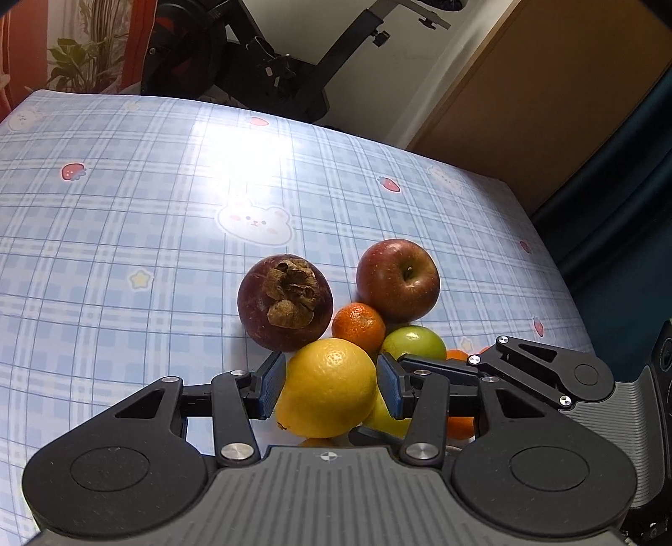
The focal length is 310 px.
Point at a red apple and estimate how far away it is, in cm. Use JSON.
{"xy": [397, 275], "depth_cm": 21.3}
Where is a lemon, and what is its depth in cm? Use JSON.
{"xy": [327, 395], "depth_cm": 14.6}
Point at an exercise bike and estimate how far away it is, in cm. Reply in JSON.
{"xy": [190, 56], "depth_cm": 73.8}
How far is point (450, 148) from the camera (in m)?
0.555
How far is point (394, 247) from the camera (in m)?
0.220
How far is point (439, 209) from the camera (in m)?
0.381
